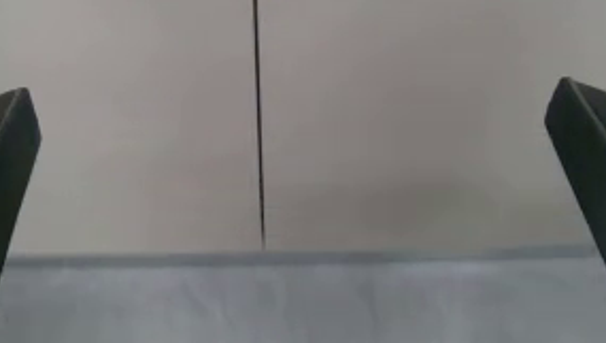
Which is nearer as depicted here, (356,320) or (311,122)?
(311,122)

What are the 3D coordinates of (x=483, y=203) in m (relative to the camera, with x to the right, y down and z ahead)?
(0.177, 0.031, 0.700)

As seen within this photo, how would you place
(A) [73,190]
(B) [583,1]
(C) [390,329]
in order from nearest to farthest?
(B) [583,1]
(A) [73,190]
(C) [390,329]

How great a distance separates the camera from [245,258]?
2.948 ft

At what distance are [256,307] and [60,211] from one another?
0.297 m

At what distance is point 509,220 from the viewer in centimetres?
72.9

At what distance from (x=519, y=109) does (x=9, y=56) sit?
0.407 metres

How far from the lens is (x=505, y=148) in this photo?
0.627 meters

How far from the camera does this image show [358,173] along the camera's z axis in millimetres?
644

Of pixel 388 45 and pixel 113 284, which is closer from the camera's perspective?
pixel 388 45

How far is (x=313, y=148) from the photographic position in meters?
0.611

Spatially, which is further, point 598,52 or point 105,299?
point 105,299

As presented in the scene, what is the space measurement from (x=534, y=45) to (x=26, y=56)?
37.9 cm

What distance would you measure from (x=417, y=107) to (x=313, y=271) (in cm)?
38.0

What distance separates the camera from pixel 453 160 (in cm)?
63.8

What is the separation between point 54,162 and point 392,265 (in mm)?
468

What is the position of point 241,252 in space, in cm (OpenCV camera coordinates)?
(-6.6, 8.6, 74.8)

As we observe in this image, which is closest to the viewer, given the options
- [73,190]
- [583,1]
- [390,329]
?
[583,1]

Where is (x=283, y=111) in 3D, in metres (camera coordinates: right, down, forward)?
(-0.016, -0.049, 0.569)

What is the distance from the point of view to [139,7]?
0.471 m

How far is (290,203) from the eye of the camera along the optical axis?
0.677 m

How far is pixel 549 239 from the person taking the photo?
2.497 ft

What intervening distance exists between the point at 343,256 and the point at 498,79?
0.402 m
